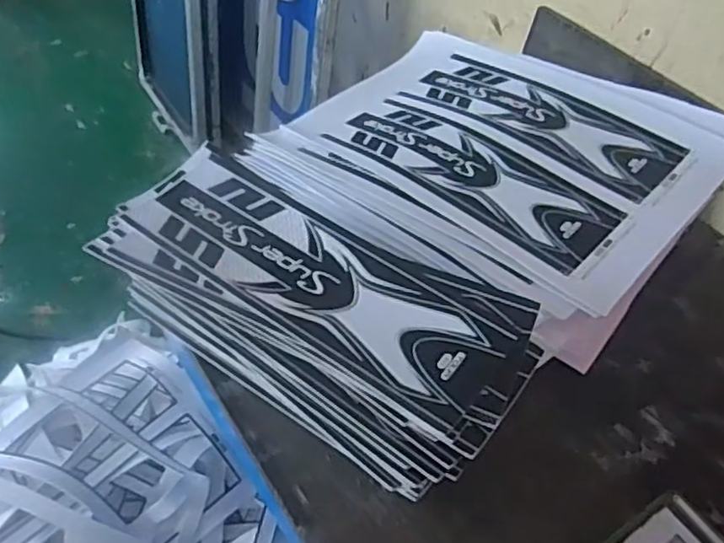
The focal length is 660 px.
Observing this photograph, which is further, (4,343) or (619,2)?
(4,343)

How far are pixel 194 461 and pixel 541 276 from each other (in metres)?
0.402

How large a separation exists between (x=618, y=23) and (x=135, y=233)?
1039 mm

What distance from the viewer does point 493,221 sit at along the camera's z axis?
1.745ft

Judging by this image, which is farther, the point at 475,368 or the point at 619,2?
the point at 619,2

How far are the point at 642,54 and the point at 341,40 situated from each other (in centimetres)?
103.8

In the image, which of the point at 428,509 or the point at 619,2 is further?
the point at 619,2

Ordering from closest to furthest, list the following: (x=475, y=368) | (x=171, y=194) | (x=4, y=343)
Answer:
(x=475, y=368) < (x=171, y=194) < (x=4, y=343)

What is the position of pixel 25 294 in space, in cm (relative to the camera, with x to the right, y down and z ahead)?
(-100.6, 6.9, 200.6)

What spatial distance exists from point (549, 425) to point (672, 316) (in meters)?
0.149

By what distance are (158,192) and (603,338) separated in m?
0.349

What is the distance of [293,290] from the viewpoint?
1.399 ft

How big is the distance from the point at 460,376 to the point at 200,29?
1.858 metres

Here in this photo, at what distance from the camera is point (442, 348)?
0.397 meters

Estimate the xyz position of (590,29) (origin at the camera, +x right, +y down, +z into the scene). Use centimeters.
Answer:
(42.8, -45.3, 123.3)

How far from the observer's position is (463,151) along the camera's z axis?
1.917 feet

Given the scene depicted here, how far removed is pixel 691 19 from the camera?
3.473ft

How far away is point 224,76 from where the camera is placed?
2.114 m

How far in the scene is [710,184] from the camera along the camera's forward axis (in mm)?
552

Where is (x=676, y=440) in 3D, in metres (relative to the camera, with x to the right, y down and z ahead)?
(0.221, 0.119, 0.462)

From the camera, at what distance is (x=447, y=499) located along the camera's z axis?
1.452ft

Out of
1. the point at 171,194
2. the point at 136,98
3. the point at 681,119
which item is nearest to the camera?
the point at 171,194

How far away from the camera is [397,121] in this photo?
631 millimetres
